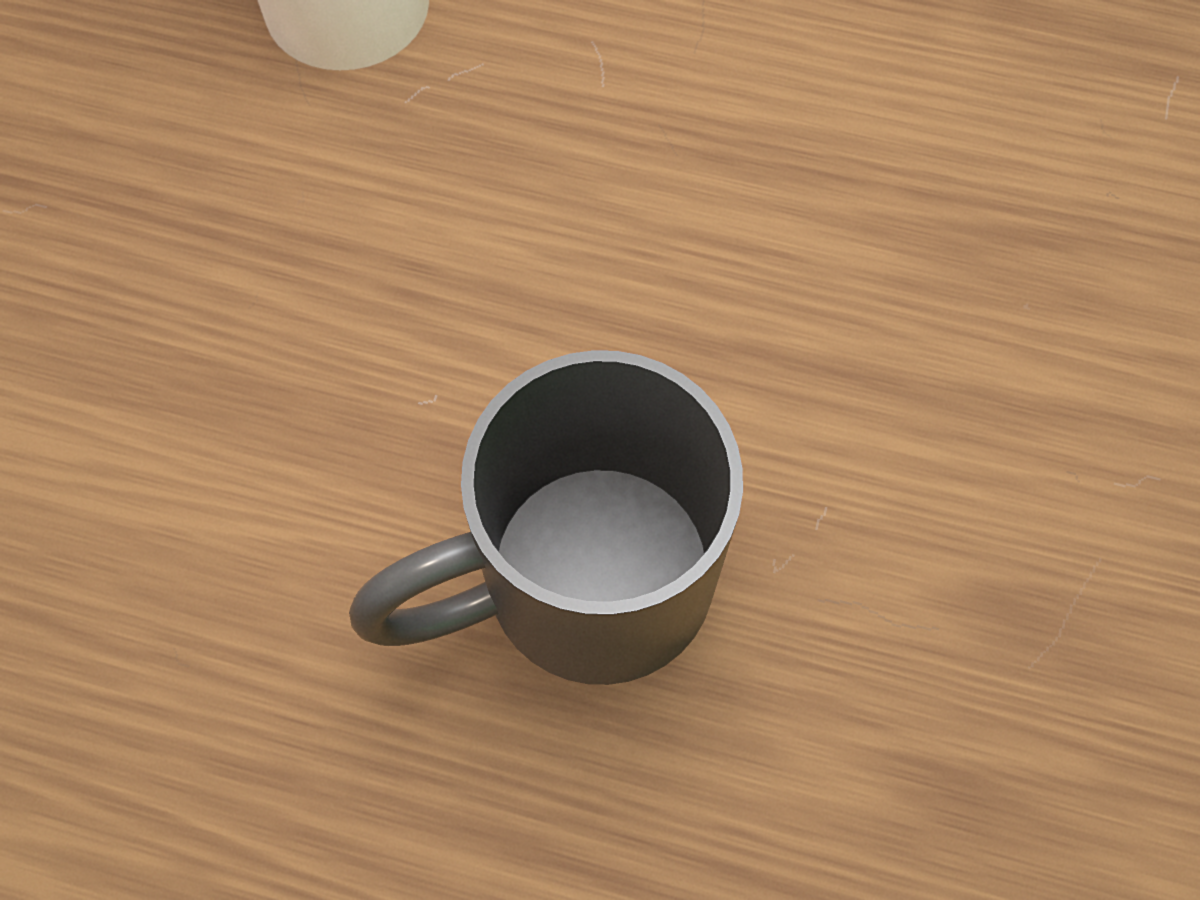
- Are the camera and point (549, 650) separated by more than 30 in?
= no
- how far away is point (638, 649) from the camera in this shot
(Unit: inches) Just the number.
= 13.2
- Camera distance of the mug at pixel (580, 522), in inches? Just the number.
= 15.2
